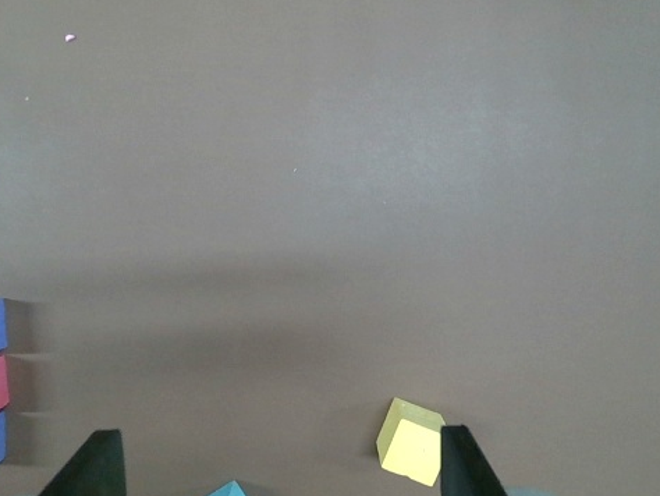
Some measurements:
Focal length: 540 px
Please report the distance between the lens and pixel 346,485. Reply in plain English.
About 0.641 m from the camera.
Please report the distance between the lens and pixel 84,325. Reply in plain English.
About 0.624 m from the camera.
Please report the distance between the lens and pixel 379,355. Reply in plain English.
About 0.625 m from the camera.
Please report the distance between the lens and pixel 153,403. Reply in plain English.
About 0.633 m from the camera.
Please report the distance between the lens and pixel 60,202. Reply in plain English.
About 0.611 m from the camera.
